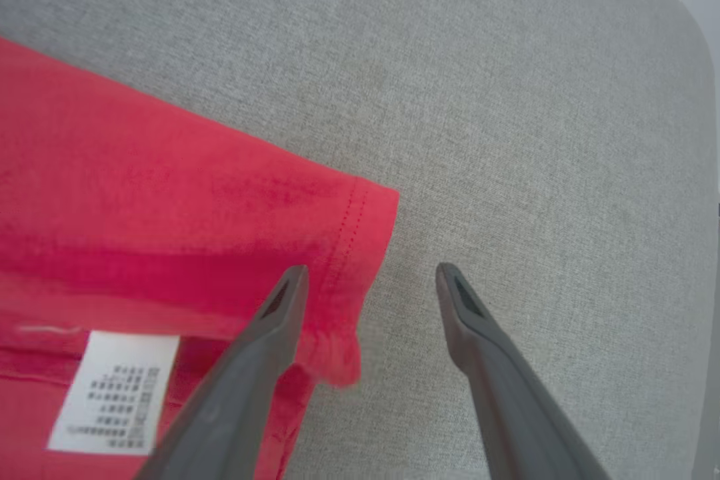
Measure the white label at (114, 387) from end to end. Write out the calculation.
True span ≈ 3.9 cm
Endpoints: (99, 452), (127, 334)
Span in the image = √((127 - 99)² + (452 - 334)²) = 121 px
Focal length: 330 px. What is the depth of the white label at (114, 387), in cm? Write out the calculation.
Distance = focal length × true span / span in the image = 330 × 3.9 / 121 = 10.6 cm
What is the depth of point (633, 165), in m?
0.199
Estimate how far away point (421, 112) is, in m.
0.153
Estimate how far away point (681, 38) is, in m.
0.252
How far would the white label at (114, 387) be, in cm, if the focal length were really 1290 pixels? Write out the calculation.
Distance = focal length × true span / span in the image = 1290 × 3.9 / 121 = 41.6 cm
